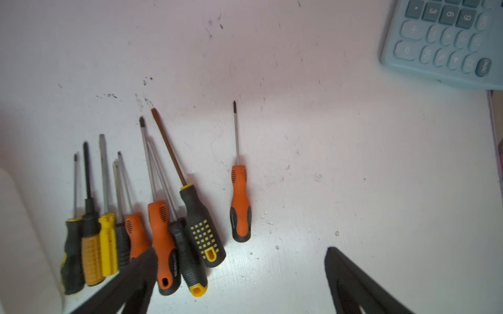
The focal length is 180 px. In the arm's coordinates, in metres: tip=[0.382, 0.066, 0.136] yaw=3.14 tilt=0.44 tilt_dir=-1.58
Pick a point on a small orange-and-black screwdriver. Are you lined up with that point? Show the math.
Small orange-and-black screwdriver: pixel (240, 207)
Spot straight below the gripper: (246, 201)
Offset right in the image: about -0.006 m
Offset up in the image: about -0.005 m
Image right, in the arm's axes = (cos(yaw), sin(yaw)) = (cos(3.14), sin(3.14)) = (-1.000, 0.002)
Image up, in the arm's axes = (-sin(yaw), cos(yaw)) = (-0.002, -1.000)
Move = offset right * image right + offset up * image up = -0.006 * (-1.000, 0.002) + (-0.005) * (-0.002, -1.000) = (0.006, 0.005) m
New position = tip + move = (0.382, 0.066) + (0.006, 0.005) = (0.388, 0.071) m
Length of the move = sqrt(0.006^2 + 0.005^2) = 0.008 m
Lined up (within 0.02 m)? 0.008 < 0.02, so yes
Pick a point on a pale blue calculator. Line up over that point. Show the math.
Pale blue calculator: pixel (448, 41)
Spot straight below the gripper: (246, 201)
Offset right in the image: about 0.219 m
Offset up in the image: about 0.166 m
Image right, in the arm's axes = (cos(yaw), sin(yaw)) = (cos(3.14), sin(3.14)) = (-1.000, 0.002)
Image up, in the arm's axes = (-sin(yaw), cos(yaw)) = (-0.002, -1.000)
Move = offset right * image right + offset up * image up = 0.219 * (-1.000, 0.002) + 0.166 * (-0.002, -1.000) = (-0.219, -0.166) m
New position = tip + move = (0.382, 0.066) + (-0.219, -0.166) = (0.163, -0.100) m
Length of the move = sqrt((-0.219)^2 + (-0.166)^2) = 0.275 m
Lined up before moving (within 0.02 m)? 0.275 >= 0.02, so no
